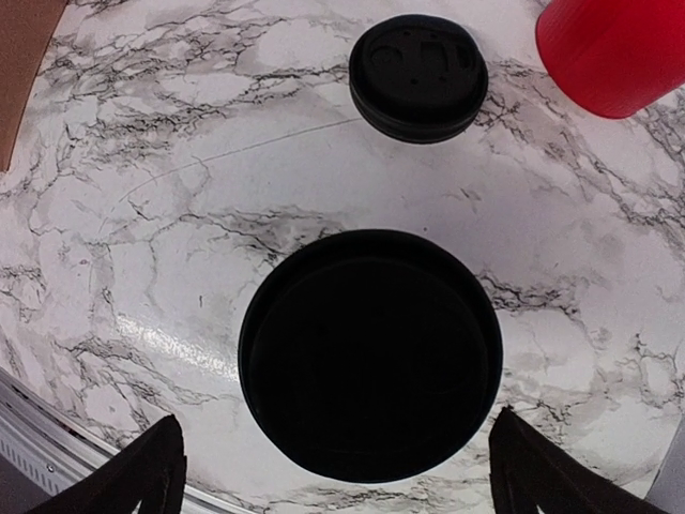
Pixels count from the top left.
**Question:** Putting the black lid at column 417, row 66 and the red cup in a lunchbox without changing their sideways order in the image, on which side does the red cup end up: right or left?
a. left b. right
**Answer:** b.

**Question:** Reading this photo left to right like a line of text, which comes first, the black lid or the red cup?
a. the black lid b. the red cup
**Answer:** a.

